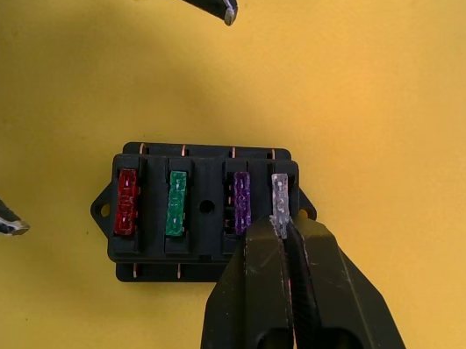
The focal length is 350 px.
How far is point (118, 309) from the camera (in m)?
0.13
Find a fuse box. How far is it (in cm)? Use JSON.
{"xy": [205, 214], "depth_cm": 12.4}
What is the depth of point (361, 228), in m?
0.14
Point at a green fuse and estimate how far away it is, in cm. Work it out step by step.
Location: (175, 203)
Edge pixels: (174, 236), (178, 171)
Apparent size = √((178 - 174)² + (236 - 171)²) = 65 px
Real size ≈ 2.3 cm
Depth = focal length · real size / apparent size = 350 · 2.3 / 65 = 12.4 cm
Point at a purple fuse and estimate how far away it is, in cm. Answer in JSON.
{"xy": [242, 203], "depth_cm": 12.0}
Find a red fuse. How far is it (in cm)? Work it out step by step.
Location: (127, 203)
Edge pixels: (124, 235), (130, 168)
Apparent size = √((130 - 124)² + (235 - 168)²) = 67 px
Real size ≈ 2.3 cm
Depth = focal length · real size / apparent size = 350 · 2.3 / 67 = 12.0 cm
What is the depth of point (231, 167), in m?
0.13
